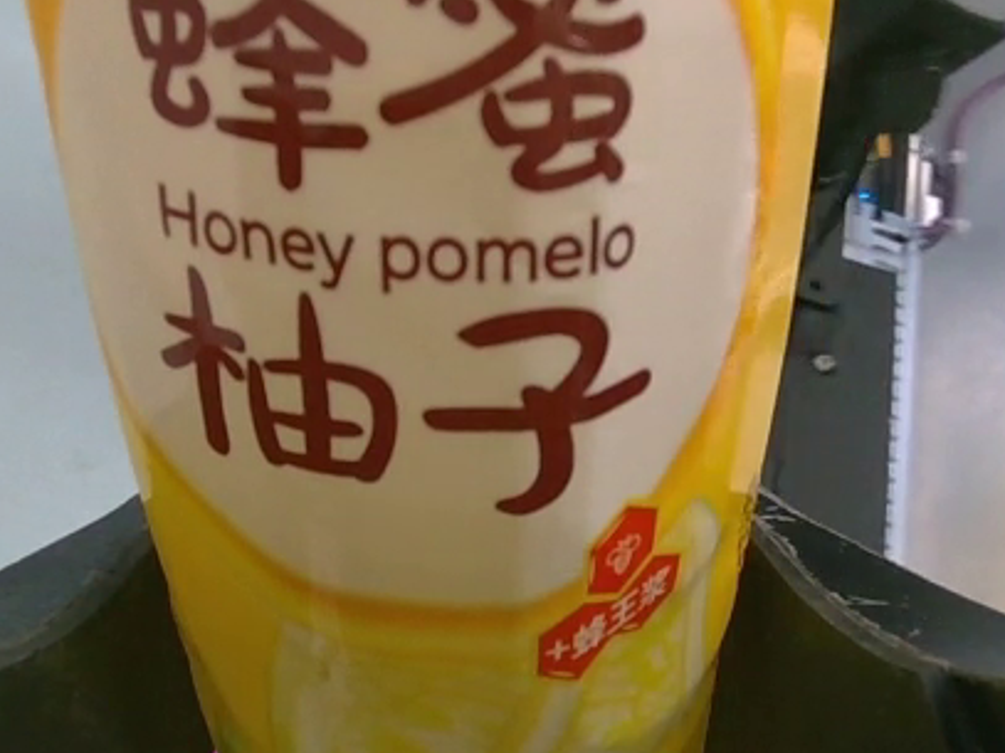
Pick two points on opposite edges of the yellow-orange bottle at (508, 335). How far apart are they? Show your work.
True size ≈ 5.7 cm
Endpoints: (102, 335), (783, 335)
Apparent size = 783 - 102 = 681 px
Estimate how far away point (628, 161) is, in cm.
6.3
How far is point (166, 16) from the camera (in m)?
0.060
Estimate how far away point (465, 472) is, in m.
0.071
